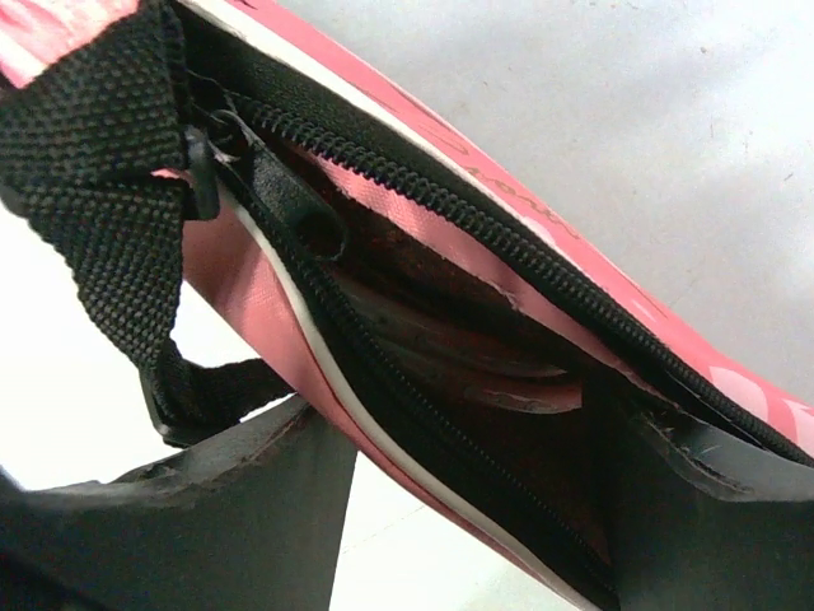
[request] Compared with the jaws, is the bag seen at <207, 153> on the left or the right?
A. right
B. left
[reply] B
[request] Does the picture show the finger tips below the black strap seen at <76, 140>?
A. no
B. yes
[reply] B
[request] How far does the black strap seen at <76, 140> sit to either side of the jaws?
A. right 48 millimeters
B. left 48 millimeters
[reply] B
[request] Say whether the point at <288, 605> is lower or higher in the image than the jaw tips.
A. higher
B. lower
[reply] B
